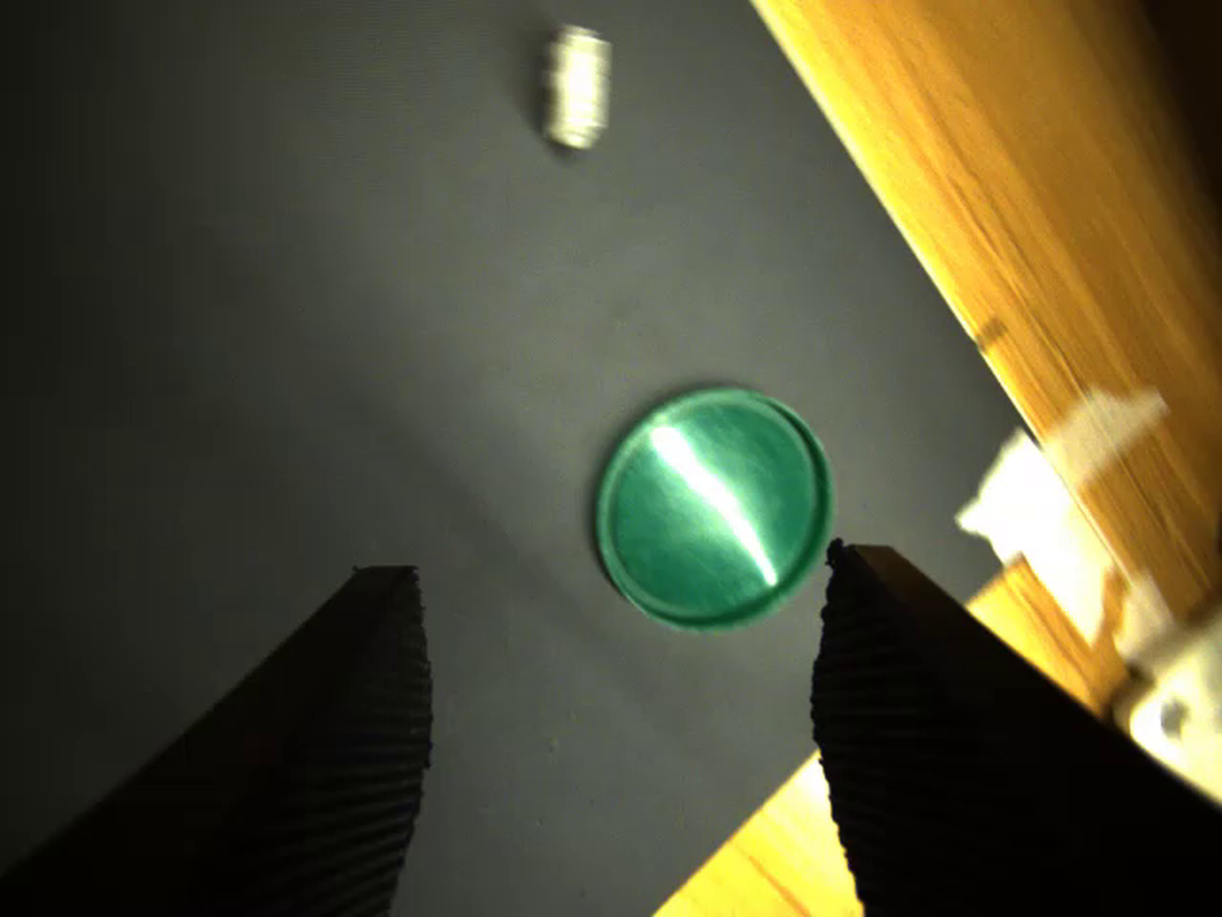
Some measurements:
- the terminal z-depth: 28.2 cm
- the lid real width: 7.0 cm
- lens-to-lid distance: 32.6 cm
- true distance the lid at [711, 505] to the terminal at [575, 86]: 11.8 cm
